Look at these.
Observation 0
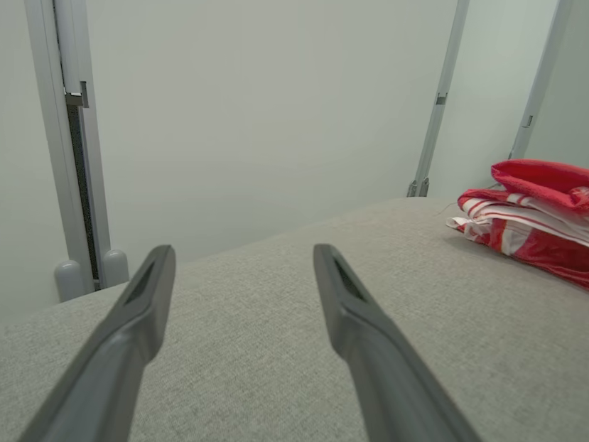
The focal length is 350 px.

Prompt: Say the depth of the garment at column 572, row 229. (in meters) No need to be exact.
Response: 0.33 metres from the camera.

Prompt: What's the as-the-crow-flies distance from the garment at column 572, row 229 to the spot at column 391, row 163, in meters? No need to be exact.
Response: My estimate is 0.80 metres.

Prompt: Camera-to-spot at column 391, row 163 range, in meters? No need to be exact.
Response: The spot at column 391, row 163 sits about 1.10 metres away.

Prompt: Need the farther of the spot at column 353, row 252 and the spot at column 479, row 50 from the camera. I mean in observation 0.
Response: The spot at column 479, row 50, it's more distant.

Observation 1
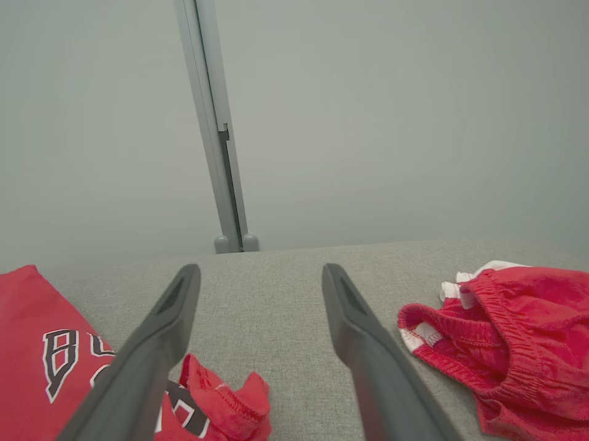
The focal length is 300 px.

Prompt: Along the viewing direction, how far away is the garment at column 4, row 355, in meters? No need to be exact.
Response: Looks like 0.19 metres.

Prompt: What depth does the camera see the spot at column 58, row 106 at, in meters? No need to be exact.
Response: Close to 0.62 metres.

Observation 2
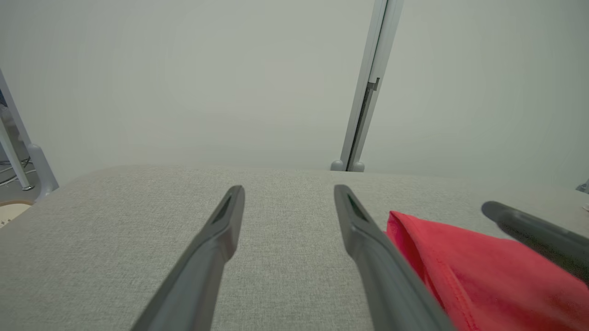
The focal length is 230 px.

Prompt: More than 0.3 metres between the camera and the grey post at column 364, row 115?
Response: yes

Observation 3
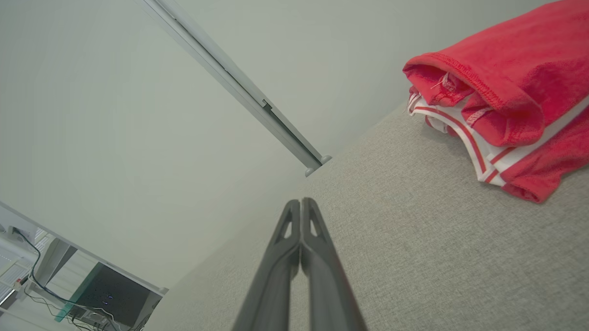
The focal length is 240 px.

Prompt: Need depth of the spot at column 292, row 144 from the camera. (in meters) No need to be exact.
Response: The depth is 0.81 metres.

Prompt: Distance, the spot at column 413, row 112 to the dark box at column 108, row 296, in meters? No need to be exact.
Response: My estimate is 2.38 metres.

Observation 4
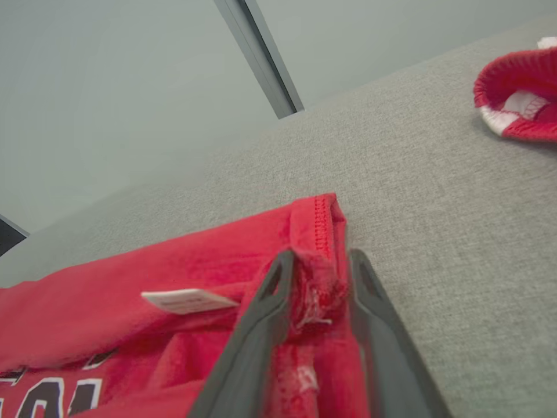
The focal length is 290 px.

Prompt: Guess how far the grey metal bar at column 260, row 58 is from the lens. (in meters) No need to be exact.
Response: It's roughly 0.62 metres from the lens.

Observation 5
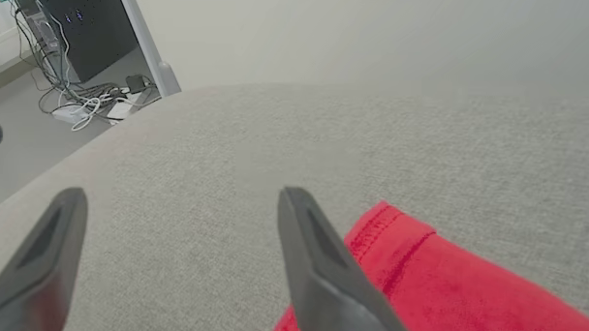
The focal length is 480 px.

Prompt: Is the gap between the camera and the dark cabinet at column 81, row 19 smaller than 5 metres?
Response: yes

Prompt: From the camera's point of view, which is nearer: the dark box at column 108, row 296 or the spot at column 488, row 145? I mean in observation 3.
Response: Should be the spot at column 488, row 145.

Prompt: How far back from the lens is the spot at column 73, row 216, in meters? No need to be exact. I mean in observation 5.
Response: The camera is 0.09 metres from the spot at column 73, row 216.

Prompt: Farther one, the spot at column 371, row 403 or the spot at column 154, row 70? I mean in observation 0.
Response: Farther: the spot at column 154, row 70

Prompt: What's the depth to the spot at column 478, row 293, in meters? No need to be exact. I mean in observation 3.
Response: Roughly 0.15 metres from the viewpoint.

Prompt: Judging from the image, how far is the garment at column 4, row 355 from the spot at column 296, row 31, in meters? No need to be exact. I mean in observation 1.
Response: Around 0.64 metres.

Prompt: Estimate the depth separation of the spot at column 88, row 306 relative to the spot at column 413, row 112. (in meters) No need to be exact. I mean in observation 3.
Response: Roughly 1.32 metres farther from the camera.

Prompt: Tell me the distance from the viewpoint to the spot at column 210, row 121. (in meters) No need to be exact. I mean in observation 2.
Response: That's 0.68 metres.

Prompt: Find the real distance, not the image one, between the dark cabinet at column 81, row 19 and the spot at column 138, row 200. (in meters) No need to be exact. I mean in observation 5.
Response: Roughly 1.83 metres.

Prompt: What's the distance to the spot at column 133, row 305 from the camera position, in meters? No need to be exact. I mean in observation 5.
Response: Looks like 0.25 metres.

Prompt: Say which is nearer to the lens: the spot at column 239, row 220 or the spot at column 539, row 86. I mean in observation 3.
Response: Closer: the spot at column 539, row 86

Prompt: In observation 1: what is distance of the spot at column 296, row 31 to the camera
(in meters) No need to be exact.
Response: Roughly 0.59 metres.

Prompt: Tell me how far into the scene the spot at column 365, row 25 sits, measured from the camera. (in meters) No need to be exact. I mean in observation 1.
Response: The camera is 0.59 metres from the spot at column 365, row 25.

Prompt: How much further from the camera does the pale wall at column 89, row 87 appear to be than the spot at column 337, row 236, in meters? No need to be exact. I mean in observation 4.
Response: 0.57 metres behind.

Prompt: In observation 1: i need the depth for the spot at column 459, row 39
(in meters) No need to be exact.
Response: Close to 0.61 metres.

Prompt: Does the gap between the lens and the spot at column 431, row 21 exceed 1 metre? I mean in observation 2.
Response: no

